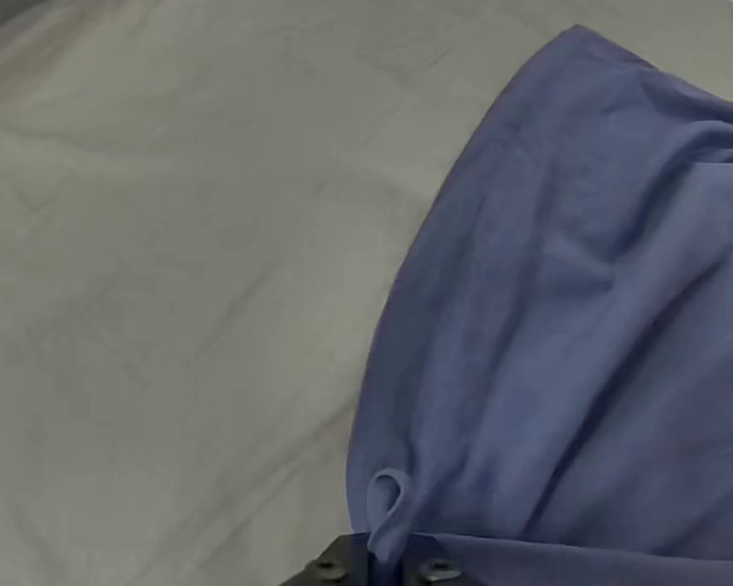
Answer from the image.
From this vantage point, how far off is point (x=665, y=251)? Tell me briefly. Looks like 181 mm.
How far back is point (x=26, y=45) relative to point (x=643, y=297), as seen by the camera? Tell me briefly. Estimated 175 mm.
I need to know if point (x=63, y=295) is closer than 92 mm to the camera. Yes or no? No
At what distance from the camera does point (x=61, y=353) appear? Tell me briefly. Looks like 153 mm.
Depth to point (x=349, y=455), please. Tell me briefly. I'd say 136 mm.
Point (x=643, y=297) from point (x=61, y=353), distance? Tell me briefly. About 227 mm apart.
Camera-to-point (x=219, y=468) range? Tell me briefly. Its depth is about 132 mm.
